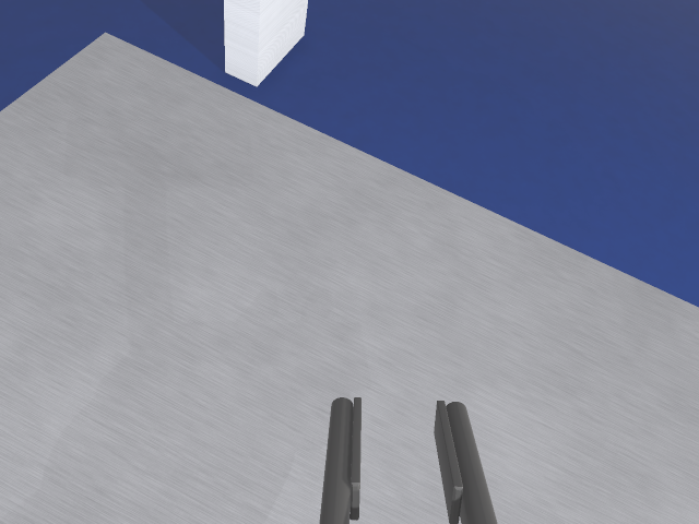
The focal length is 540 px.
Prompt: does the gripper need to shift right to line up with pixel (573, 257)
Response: Yes.

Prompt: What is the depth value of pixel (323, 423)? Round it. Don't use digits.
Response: Twenty-five centimetres.

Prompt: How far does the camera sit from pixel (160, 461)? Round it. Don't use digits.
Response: Twenty-three centimetres.

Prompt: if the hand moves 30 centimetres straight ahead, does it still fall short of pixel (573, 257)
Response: No.

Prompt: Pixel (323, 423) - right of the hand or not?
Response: No.

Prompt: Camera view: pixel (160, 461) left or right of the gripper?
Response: Left.

